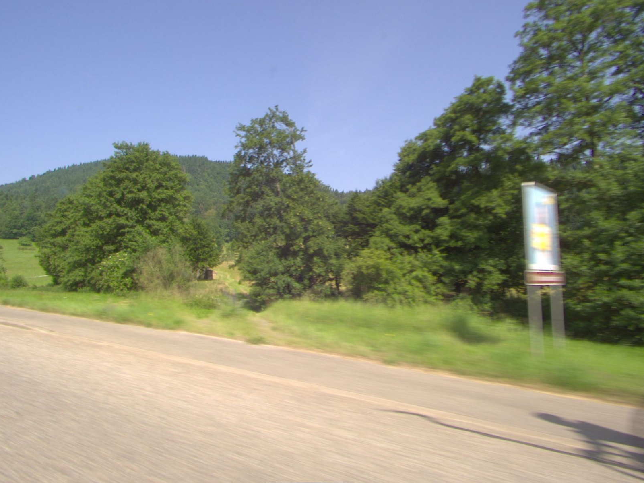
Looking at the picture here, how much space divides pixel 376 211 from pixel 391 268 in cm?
744

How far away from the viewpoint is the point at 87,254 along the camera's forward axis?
4978cm

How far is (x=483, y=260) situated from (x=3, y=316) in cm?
2531

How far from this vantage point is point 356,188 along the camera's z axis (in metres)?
35.2

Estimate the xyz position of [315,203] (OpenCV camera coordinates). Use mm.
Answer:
(-587, -3126, 33504)

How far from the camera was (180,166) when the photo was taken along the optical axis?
5338 cm

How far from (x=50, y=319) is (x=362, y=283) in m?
20.1

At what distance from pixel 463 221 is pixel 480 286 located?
187 inches

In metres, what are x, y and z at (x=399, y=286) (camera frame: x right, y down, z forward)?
(5.13, 2.87, 26.26)

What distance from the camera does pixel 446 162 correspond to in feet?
97.7

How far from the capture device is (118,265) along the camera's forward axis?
47011 millimetres

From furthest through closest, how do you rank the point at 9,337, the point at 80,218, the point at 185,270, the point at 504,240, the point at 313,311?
1. the point at 80,218
2. the point at 185,270
3. the point at 504,240
4. the point at 313,311
5. the point at 9,337

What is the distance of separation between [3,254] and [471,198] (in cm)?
8017

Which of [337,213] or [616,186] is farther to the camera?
[337,213]

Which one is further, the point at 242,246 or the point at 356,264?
the point at 242,246

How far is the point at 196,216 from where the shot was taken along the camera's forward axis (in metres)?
76.5

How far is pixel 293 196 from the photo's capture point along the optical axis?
32863 mm

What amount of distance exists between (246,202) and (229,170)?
322 centimetres

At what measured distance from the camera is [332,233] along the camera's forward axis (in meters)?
33.5

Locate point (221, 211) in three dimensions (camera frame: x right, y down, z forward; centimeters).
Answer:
(-934, -269, 3660)

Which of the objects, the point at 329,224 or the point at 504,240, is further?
the point at 329,224

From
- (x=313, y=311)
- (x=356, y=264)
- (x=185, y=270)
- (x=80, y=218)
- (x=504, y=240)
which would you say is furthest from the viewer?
(x=80, y=218)

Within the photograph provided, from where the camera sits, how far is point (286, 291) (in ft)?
102
